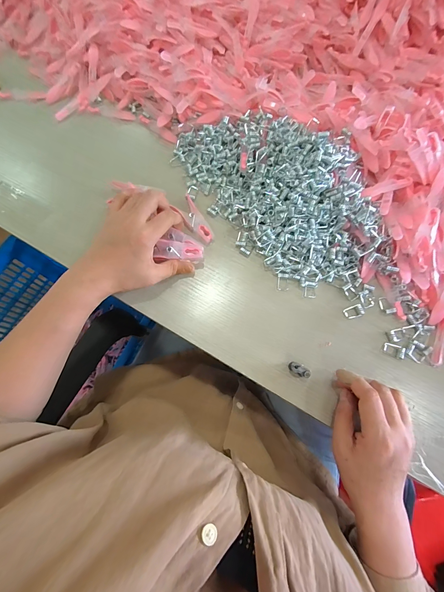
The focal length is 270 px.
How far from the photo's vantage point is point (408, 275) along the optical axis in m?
0.337

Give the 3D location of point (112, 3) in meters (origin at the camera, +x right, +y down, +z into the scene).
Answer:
(-0.172, -0.459, 0.421)

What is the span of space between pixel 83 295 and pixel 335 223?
1.037 ft

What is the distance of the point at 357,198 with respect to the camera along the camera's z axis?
342 millimetres

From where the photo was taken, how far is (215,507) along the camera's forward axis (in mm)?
191

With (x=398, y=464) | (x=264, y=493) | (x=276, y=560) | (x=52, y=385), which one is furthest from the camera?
(x=52, y=385)

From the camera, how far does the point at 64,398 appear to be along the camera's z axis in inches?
15.30

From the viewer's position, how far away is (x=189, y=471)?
8.44 inches

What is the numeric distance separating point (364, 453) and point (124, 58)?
618mm

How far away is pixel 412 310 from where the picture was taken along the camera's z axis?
0.335m

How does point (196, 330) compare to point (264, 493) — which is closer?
point (264, 493)

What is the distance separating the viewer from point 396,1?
40.6 cm

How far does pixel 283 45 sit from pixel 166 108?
0.750ft

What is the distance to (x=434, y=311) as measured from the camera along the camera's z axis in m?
0.332

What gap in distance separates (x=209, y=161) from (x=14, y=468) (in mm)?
413

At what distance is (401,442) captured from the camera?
0.240 meters

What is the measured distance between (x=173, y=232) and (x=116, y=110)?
0.258 m

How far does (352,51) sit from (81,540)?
67.1 centimetres

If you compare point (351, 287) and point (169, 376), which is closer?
point (351, 287)

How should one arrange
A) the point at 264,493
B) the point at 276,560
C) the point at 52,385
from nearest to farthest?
the point at 276,560 → the point at 264,493 → the point at 52,385

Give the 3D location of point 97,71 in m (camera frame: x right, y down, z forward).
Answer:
(-0.205, -0.369, 0.440)

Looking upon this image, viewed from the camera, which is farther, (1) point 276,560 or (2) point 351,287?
(2) point 351,287

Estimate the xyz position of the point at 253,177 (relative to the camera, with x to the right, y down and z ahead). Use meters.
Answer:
(0.044, -0.166, 0.378)
